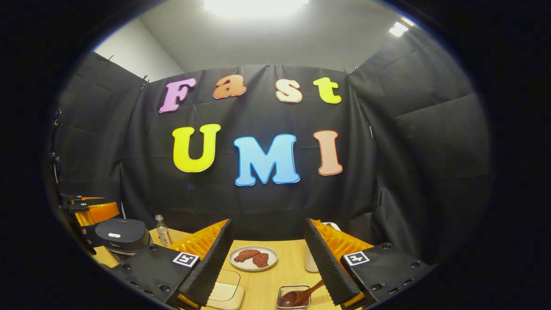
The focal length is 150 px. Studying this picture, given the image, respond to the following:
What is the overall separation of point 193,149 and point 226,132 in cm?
22.5

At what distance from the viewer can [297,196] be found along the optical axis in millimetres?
796

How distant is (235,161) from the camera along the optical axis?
31.28 inches

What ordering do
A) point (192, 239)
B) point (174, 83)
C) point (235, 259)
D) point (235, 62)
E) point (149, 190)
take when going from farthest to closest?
point (235, 62), point (174, 83), point (149, 190), point (235, 259), point (192, 239)

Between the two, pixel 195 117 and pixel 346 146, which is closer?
pixel 195 117

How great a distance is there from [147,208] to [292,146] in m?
1.085

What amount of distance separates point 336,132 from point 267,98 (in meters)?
0.513

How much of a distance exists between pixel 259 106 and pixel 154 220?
1.134 metres

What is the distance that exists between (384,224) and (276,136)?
2.943ft

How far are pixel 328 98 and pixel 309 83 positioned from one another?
0.197 metres

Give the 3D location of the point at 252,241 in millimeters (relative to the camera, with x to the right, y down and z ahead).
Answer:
(-121, 528, 663)

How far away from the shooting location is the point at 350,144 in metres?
0.911

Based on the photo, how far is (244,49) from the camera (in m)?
1.563

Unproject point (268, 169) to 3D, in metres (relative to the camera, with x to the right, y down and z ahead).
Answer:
(-0.036, 0.087, 0.804)

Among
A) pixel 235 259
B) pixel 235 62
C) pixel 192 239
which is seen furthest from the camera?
pixel 235 62

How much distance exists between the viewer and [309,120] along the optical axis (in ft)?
2.992

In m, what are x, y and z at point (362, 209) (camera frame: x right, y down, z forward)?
(0.568, 0.392, 0.782)

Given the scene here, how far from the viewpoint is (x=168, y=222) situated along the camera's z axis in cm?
68.4

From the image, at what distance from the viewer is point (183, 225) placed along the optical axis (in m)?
0.692

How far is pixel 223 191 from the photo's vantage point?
2.477 feet

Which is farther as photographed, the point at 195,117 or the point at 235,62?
the point at 235,62

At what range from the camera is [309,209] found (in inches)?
30.97
